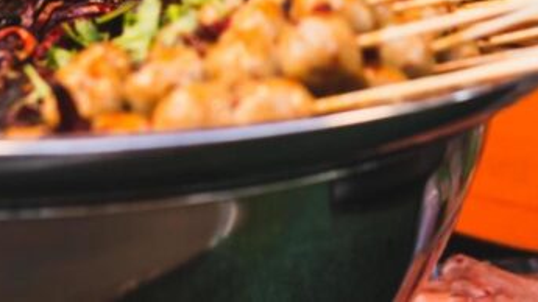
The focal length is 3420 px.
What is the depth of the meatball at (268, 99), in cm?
122.6
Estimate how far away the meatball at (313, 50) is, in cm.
125.2
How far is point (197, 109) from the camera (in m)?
1.236
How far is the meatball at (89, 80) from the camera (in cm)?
126.2
